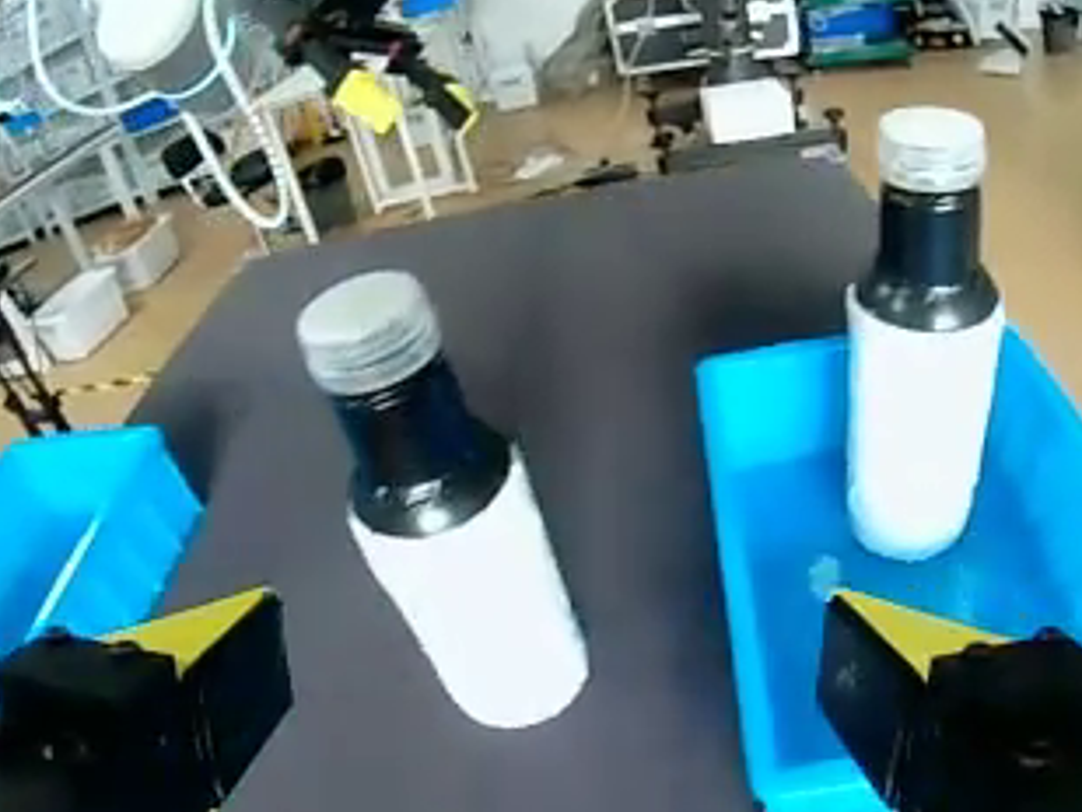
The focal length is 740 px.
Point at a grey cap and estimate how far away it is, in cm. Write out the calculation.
Pixel: (372, 330)
Edge pixels: (307, 357), (431, 308)
Size in pixels = sqrt((431 - 307)^2 + (357 - 308)^2) = 133 px
True size: about 3.9 cm
Depth = focal length * true size / size in pixels = 740 * 3.9 / 133 = 21.7 cm
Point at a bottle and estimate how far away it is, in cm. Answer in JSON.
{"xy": [442, 516], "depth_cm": 22.5}
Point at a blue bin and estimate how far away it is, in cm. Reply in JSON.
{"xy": [1059, 551], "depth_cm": 28.3}
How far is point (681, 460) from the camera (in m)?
0.415
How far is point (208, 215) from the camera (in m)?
3.563
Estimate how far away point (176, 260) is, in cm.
309.7
